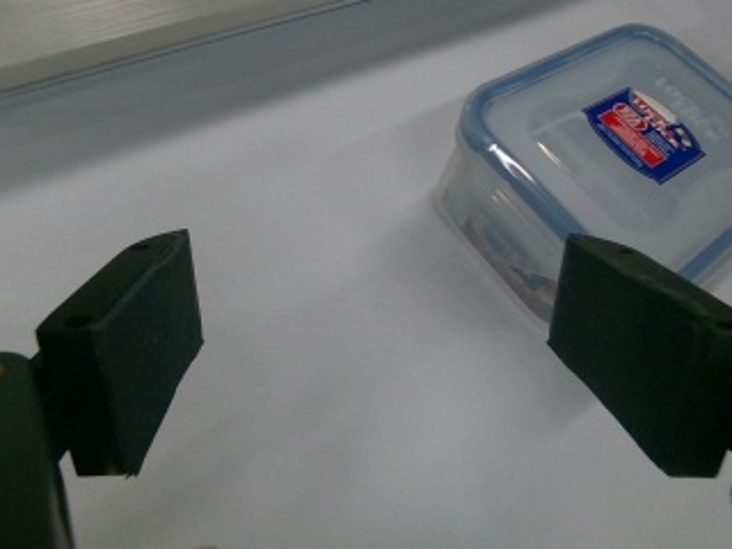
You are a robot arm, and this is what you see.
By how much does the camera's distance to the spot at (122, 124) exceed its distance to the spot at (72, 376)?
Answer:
about 12.4cm
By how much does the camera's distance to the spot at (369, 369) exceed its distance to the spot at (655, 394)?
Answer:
about 8.7cm
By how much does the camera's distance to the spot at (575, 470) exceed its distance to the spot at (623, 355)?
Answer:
about 8.1cm
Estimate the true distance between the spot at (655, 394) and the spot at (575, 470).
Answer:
about 10.1cm
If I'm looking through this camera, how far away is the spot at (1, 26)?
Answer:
about 18.4cm
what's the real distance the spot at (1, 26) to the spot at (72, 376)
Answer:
about 18.7cm
